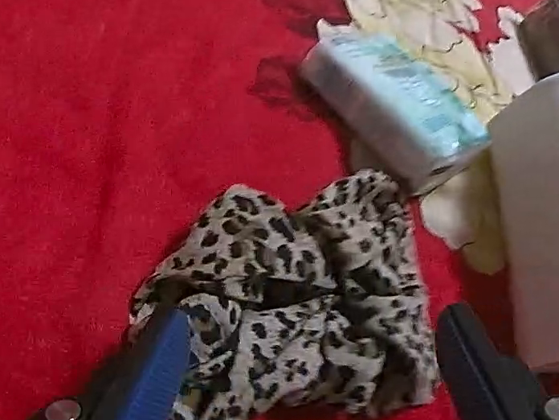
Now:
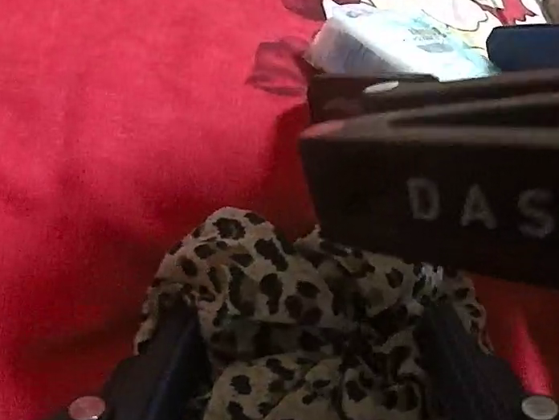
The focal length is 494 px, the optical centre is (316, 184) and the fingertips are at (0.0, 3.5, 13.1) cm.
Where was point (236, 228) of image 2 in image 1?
[251, 205]
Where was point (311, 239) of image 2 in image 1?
[306, 211]
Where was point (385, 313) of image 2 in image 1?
[358, 272]
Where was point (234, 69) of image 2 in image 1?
[240, 80]
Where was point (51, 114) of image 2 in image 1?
[98, 110]
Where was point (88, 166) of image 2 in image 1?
[126, 153]
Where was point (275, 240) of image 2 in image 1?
[285, 218]
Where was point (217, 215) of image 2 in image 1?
[232, 191]
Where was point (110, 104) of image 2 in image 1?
[144, 105]
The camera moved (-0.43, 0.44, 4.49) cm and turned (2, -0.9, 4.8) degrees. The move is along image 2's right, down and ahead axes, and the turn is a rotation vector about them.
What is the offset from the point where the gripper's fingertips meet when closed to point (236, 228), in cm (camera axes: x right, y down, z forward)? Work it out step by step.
Same point in image 1: (251, 205)
Lens distortion: too large to triangulate
Depth by eye ≈ 11.2 cm
Right of the camera = (x - centre x) * depth / focal length = (236 - 316) * 11.2 / 494 = -1.8 cm
Down from the camera = (y - centre y) * depth / focal length = (228 - 184) * 11.2 / 494 = 1.0 cm
From the fingertips = (right, down, depth) - fingertips = (-1.8, 1.0, 11.2) - (0.0, 3.5, 13.1) = (-1.8, -2.5, -1.9) cm
Is that point where the fingertips would close? no
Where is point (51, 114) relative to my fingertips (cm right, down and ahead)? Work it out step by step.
Same point in image 1: (98, 110)
Lens distortion: too large to triangulate
Depth by eye ≈ 12.1 cm
Right of the camera ≈ -7.3 cm
Down from the camera ≈ -1.9 cm
From the fingertips = (right, down, depth) - fingertips = (-7.3, -1.9, 12.1) - (0.0, 3.5, 13.1) = (-7.3, -5.4, -1.0) cm
Is that point where the fingertips would close? no
